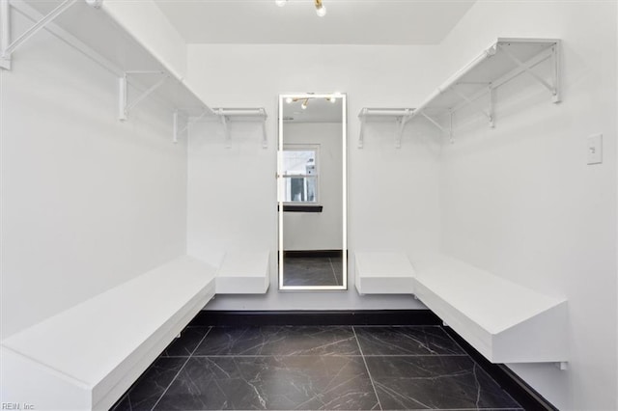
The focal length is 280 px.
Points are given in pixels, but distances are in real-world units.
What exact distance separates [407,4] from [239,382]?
2.62 metres

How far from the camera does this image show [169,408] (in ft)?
4.76

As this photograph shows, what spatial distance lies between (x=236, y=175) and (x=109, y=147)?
0.99 metres

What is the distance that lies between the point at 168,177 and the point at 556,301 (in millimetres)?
2351

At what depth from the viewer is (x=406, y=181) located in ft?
7.70

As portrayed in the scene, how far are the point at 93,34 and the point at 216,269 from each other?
5.22 ft

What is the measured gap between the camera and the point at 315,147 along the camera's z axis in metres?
2.33

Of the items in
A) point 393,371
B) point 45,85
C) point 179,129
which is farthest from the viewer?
point 179,129

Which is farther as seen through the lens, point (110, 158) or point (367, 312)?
point (367, 312)

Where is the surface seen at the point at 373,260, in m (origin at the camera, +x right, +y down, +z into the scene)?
(0.53, 0.45, 2.27)

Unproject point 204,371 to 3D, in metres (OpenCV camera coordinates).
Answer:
(-0.65, 1.04, 1.73)

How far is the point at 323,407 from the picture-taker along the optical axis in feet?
4.73

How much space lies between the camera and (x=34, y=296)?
40.1 inches

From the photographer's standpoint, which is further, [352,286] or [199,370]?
[352,286]

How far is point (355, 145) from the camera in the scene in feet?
7.65

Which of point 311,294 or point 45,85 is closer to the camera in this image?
point 45,85

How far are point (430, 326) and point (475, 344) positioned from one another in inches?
42.3

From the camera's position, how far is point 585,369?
113 cm

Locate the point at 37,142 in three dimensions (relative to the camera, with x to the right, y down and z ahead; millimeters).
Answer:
(-1022, -238, 1043)

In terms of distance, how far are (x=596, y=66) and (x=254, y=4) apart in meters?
1.86

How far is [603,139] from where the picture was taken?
1.04 metres

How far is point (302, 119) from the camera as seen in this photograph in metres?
2.31

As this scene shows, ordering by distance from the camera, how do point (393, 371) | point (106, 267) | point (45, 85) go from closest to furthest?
point (45, 85) → point (106, 267) → point (393, 371)
